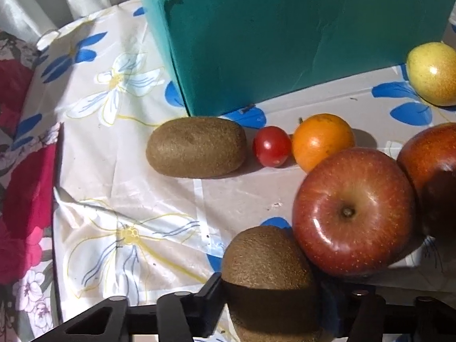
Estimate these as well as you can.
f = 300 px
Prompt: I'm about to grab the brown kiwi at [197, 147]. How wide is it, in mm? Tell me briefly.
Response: 39 millimetres

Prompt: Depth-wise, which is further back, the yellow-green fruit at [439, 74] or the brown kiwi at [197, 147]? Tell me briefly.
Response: the yellow-green fruit

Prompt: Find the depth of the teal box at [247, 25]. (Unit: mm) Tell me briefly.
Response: The teal box at [247, 25] sits about 164 millimetres away.

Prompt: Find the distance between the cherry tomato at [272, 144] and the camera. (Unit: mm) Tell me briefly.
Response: I'd say 183 millimetres.

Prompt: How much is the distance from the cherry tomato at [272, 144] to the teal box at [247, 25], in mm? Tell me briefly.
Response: About 80 millimetres apart.

